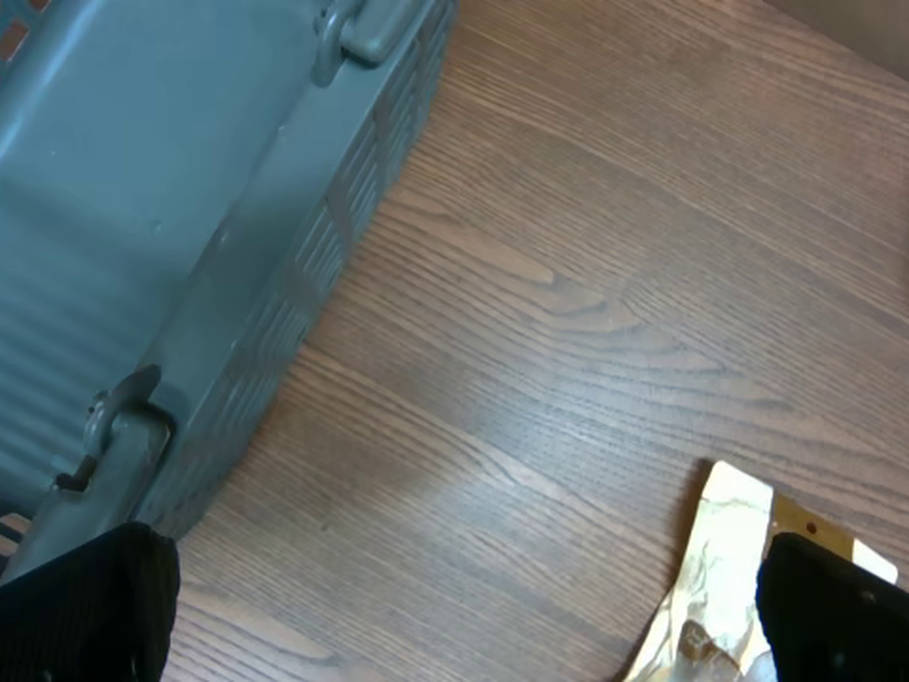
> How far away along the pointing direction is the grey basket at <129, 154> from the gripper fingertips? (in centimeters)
33.7 cm
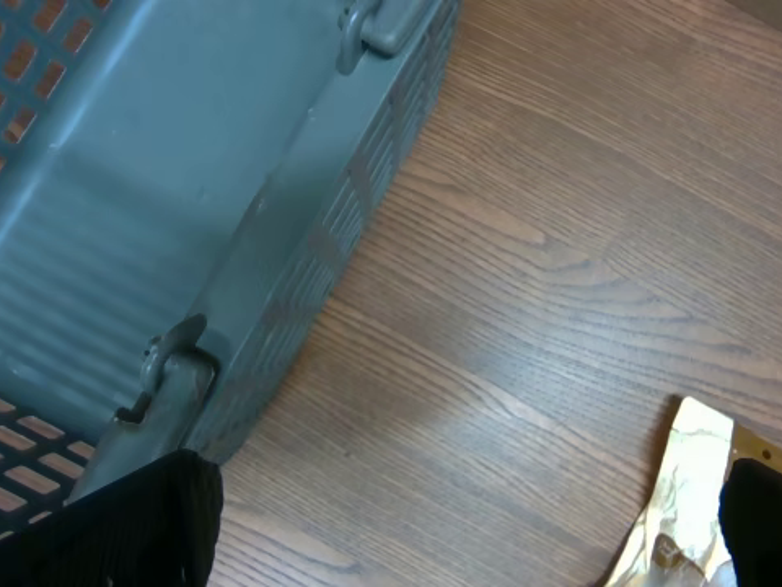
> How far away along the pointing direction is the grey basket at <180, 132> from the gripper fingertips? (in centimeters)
33.7 cm
